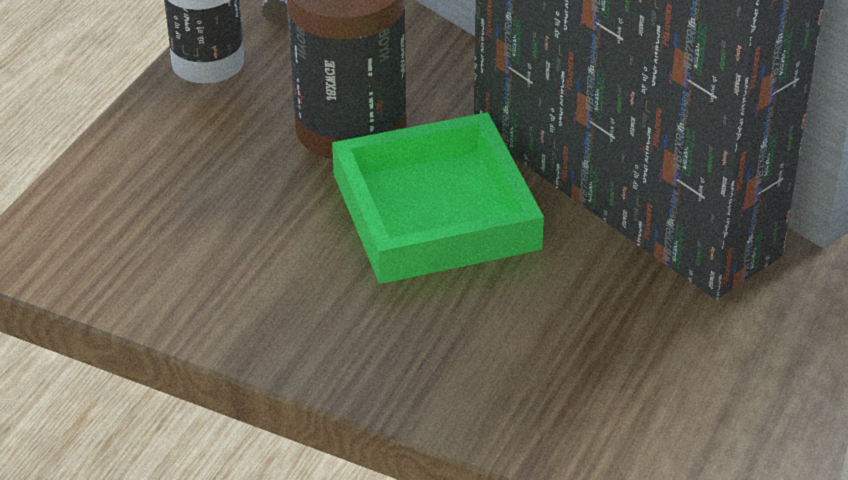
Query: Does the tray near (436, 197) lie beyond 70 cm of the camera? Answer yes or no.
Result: yes
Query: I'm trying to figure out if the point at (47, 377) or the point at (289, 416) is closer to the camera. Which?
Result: The point at (289, 416) is nearer the lens.
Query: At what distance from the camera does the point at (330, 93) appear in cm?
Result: The camera is 101 cm from the point at (330, 93).
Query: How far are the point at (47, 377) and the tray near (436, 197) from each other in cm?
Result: Roughly 128 cm in a straight line.
